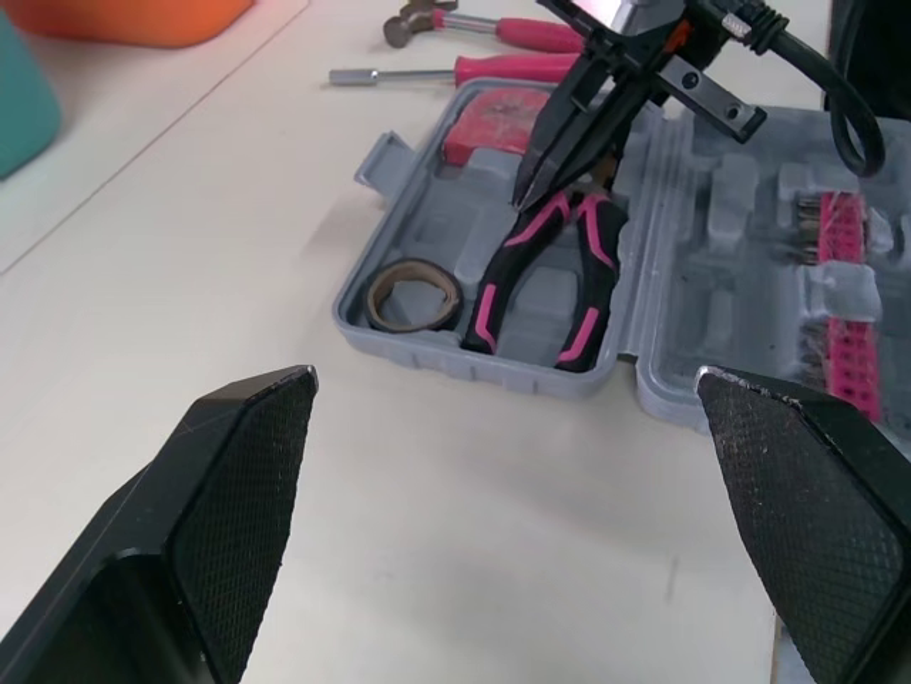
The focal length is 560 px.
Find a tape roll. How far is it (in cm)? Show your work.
Pixel: (409, 270)
Opposite edges: (366, 295), (461, 295)
Apparent size = 461 - 366 = 95 px
Physical size ≈ 4.3 cm
Depth = focal length × physical size / apparent size = 560 × 4.3 / 95 = 25.3 cm
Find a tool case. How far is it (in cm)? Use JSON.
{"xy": [716, 288], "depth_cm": 24.4}
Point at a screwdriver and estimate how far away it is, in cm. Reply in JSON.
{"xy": [523, 67], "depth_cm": 35.1}
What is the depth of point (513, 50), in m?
0.391
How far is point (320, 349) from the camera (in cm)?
24.9
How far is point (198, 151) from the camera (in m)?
0.355
